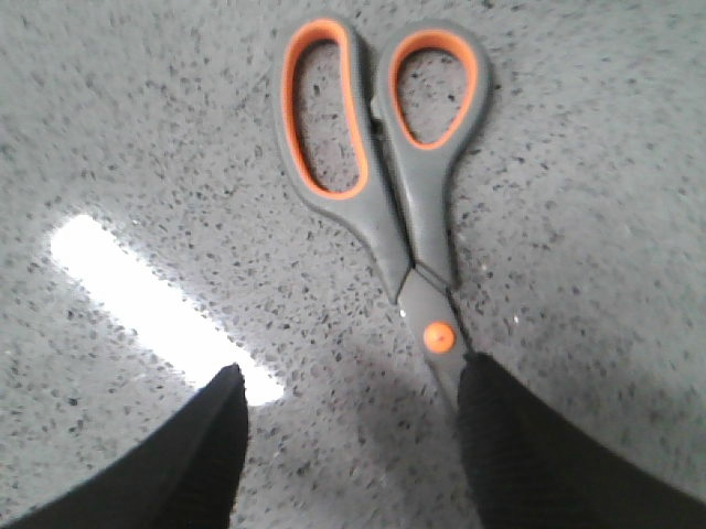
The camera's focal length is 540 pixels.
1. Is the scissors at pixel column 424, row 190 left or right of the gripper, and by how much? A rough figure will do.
2 cm right.
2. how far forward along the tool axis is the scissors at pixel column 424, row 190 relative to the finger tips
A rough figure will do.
8 cm.
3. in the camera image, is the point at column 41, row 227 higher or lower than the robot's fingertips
Higher.
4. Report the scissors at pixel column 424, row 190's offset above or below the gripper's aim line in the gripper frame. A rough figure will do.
3 cm up.
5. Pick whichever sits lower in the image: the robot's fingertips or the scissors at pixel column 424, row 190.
The robot's fingertips.
